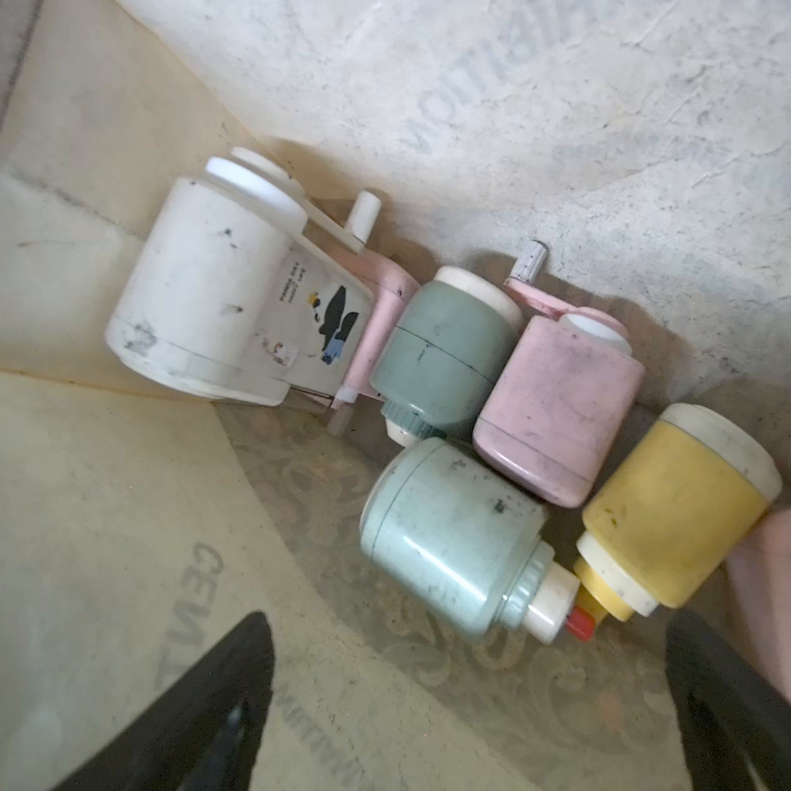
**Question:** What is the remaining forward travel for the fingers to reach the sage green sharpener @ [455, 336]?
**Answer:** 13.8 cm

